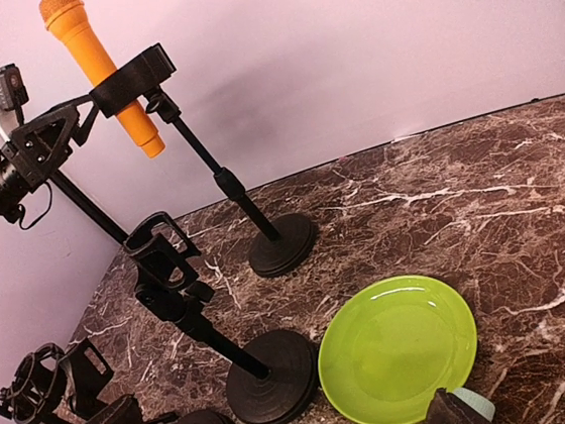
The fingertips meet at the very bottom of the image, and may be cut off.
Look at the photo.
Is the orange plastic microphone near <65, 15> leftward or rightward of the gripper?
Left

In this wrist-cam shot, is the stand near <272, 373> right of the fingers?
Nope

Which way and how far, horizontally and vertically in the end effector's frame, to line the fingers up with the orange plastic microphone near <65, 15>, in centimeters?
Left: 22.8 cm, up: 19.0 cm

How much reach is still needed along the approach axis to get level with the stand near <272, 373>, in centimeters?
18.7 cm

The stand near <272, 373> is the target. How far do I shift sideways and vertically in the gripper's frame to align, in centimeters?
Left: 1.4 cm, down: 18.0 cm

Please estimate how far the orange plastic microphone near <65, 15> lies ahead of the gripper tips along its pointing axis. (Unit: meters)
0.264 m

